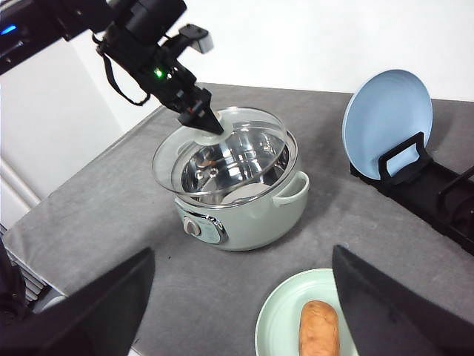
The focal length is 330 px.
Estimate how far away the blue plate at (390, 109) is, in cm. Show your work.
Physical size ≈ 19.2 cm
Opposite edges: (345, 150), (426, 91)
Size in pixels = √((426 − 345)² + (150 − 91)²) = 100 px
Distance = focal length × physical size / size in pixels = 330 × 19.2 / 100 = 63.4 cm
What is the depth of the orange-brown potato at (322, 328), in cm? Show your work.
Physical size ≈ 4.8 cm
Opposite edges: (300, 328), (337, 328)
Size in pixels = 337 − 300 = 37 px
Distance = focal length × physical size / size in pixels = 330 × 4.8 / 37 = 42.8 cm
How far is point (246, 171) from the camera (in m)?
0.62
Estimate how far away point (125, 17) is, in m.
0.40
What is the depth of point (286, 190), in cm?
54.4
